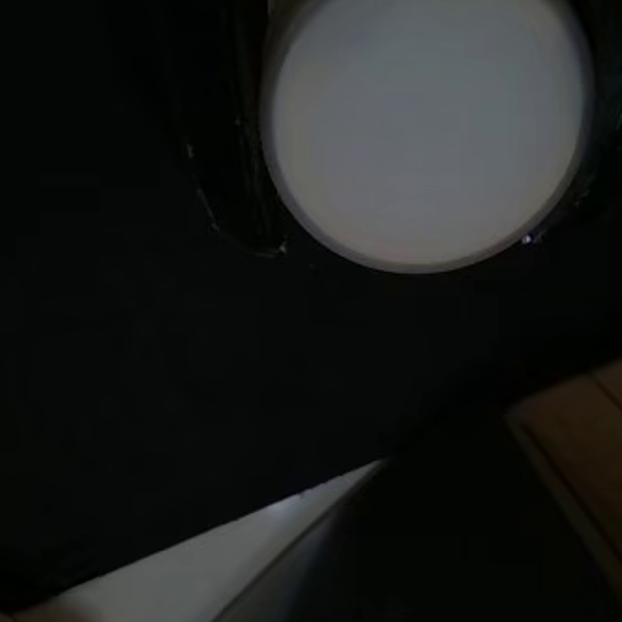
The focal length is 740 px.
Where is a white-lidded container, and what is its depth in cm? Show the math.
Pixel: (426, 109)
Edges: (263, 74), (592, 74)
Span in pixels = 592 - 263 = 329 px
True span ≈ 3.2 cm
Distance from the camera = focal length * true span / span in pixels = 740 * 3.2 / 329 = 7.2 cm
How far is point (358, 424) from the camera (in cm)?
70.3
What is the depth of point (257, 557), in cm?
73.5
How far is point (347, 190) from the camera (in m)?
0.079
